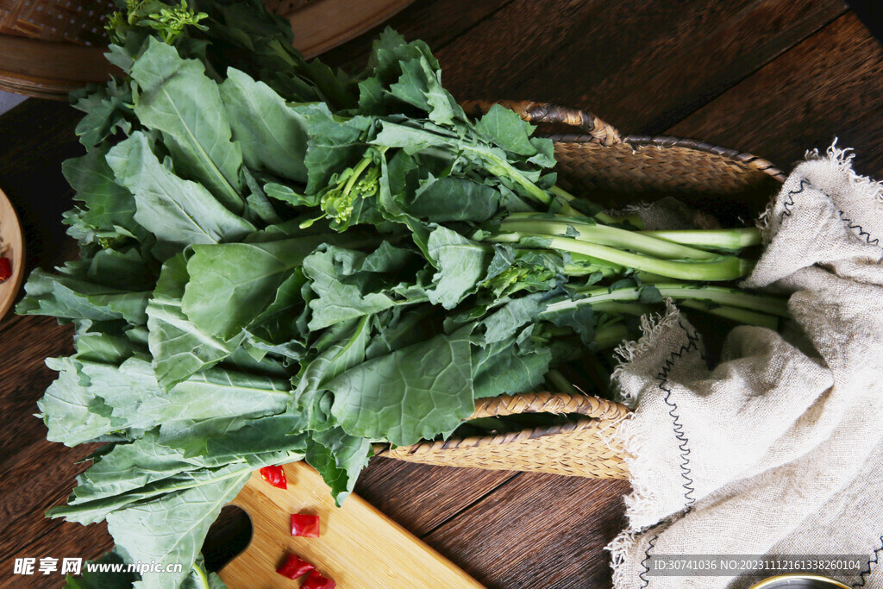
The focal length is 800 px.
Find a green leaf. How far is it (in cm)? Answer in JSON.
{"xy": [190, 120], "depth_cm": 45.9}
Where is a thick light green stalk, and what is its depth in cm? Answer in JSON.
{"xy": [645, 262], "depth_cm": 58.0}
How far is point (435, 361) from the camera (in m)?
0.502
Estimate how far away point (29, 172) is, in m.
0.760
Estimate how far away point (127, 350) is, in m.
0.502
